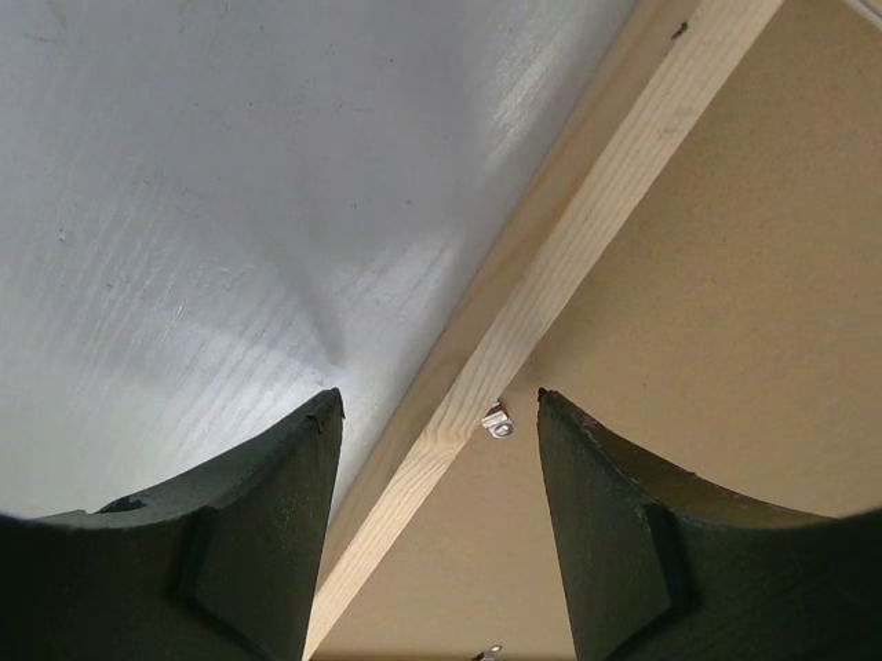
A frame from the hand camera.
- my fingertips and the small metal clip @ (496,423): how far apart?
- roughly 1.1 inches
